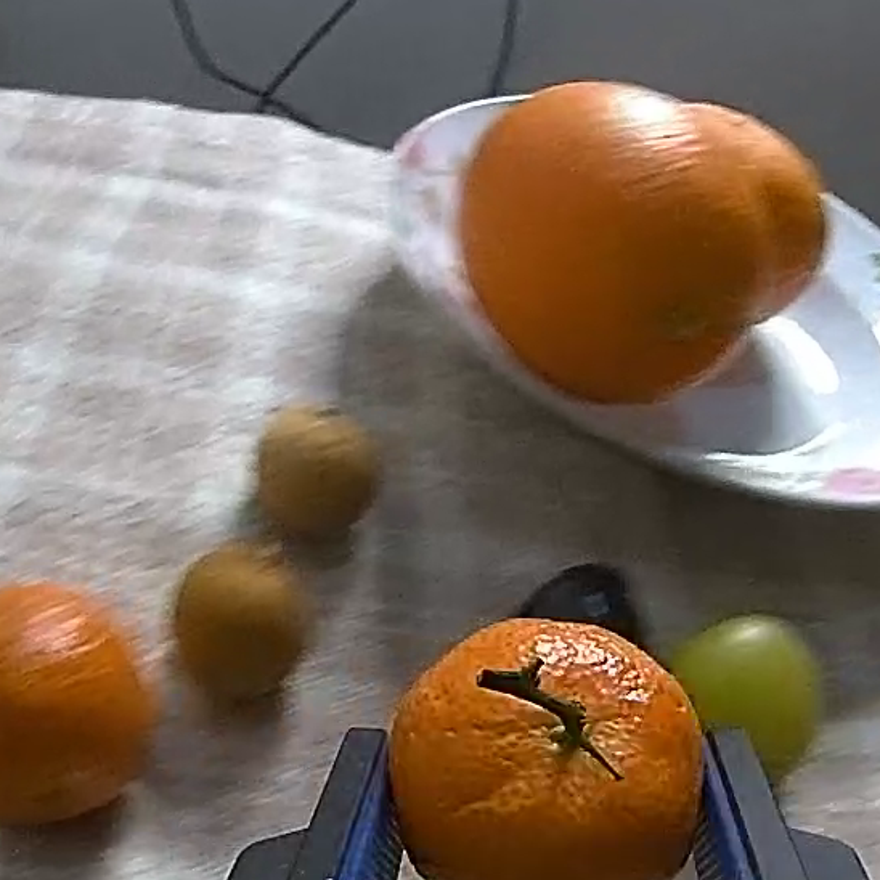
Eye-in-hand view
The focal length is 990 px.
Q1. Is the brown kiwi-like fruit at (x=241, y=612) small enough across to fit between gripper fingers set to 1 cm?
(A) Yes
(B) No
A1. (B) No

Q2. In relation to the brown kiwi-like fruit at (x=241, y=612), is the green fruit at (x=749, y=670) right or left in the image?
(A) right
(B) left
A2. (A) right

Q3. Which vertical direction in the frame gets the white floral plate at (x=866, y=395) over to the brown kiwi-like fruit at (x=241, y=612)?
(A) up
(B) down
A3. (B) down

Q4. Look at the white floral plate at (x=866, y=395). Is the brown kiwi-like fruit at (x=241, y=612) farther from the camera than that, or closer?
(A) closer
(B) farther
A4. (A) closer

